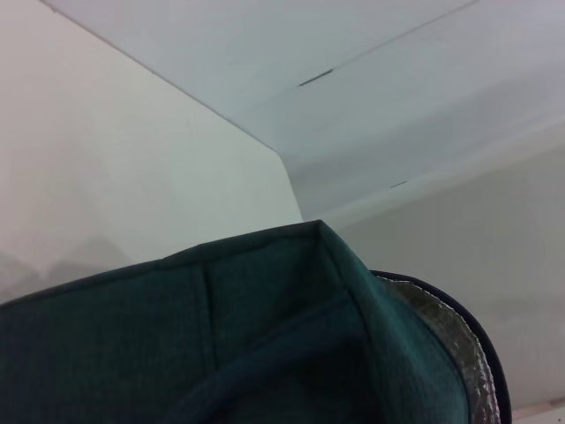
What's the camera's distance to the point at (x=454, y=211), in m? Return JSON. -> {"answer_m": 1.513}
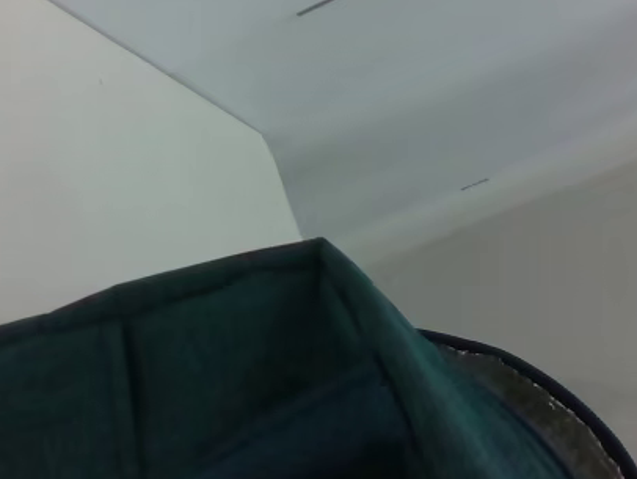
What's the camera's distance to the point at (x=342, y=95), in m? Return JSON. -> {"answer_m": 0.834}
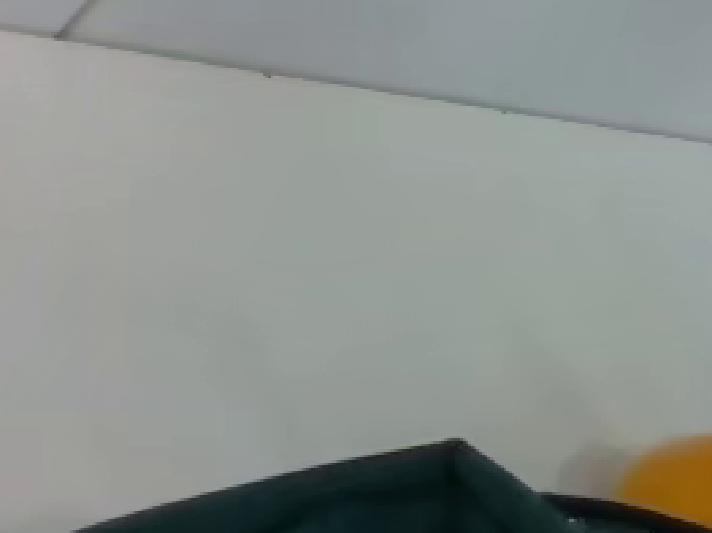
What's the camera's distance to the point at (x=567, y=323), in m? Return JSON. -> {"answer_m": 0.630}
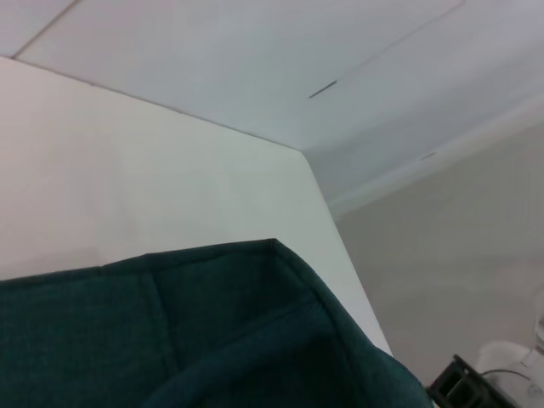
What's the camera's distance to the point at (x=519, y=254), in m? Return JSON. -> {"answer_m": 1.501}
